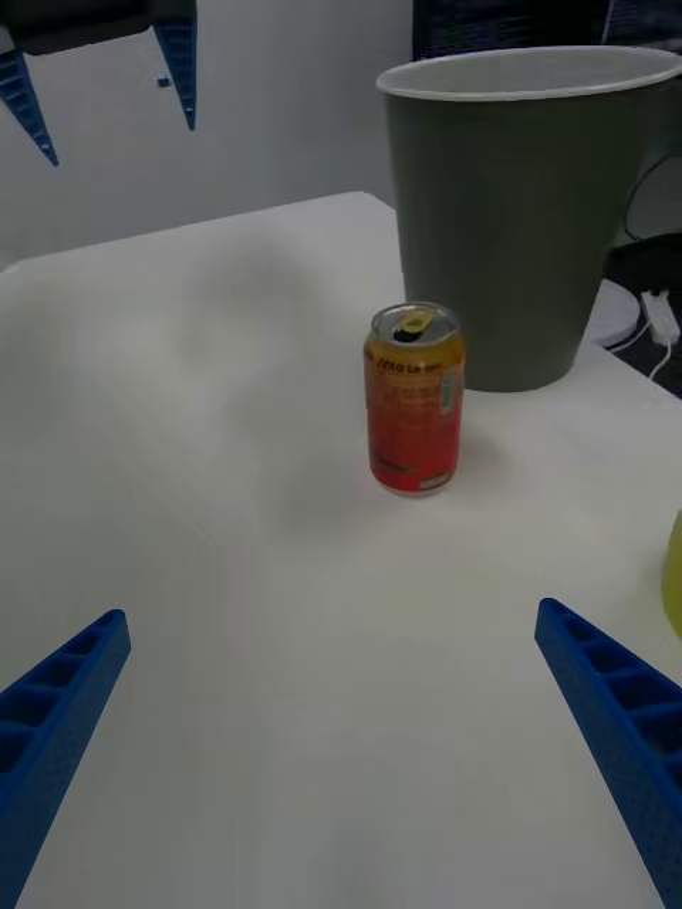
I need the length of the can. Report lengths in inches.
5.1 inches.
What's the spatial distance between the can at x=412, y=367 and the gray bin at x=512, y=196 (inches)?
6.0 inches.
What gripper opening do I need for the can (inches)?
2.4 inches.
